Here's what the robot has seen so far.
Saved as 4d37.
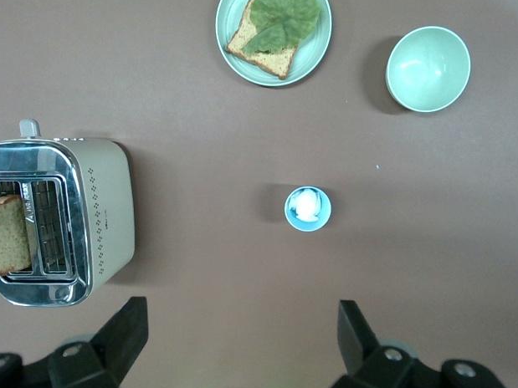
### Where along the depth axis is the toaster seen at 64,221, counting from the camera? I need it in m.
0.474 metres.

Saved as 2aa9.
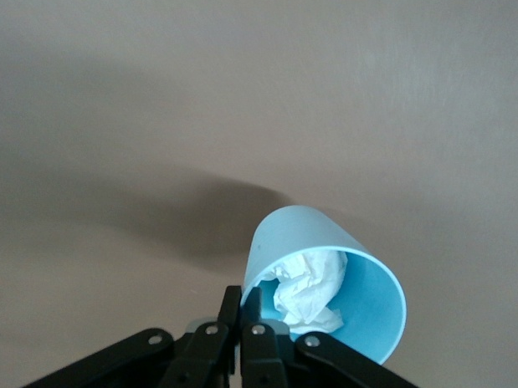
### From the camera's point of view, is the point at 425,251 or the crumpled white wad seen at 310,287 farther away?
The point at 425,251.

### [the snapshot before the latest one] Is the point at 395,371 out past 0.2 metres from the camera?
No.

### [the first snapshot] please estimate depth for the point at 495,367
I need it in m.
0.657 metres.

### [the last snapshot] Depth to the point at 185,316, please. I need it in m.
0.276 metres.

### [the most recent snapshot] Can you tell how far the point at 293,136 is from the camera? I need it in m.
0.231 metres.

